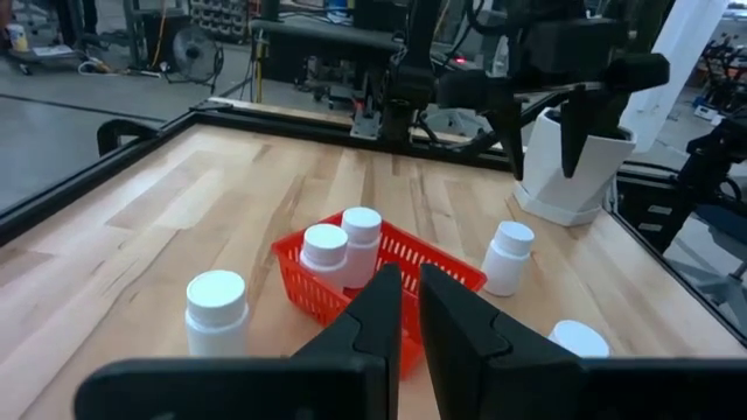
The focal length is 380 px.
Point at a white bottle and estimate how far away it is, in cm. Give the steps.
Pixel: (216, 314)
Edge pixels: (186, 313), (248, 313)
Size in the image = 248 - 186 = 62 px
Actual size ≈ 3.7 cm
Depth = focal length · actual size / size in the image = 380 · 3.7 / 62 = 22.7 cm
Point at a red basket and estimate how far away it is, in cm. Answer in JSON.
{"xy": [320, 301], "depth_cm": 30.9}
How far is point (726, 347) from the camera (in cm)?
37.4
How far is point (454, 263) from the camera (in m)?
0.336
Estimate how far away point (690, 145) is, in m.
0.717
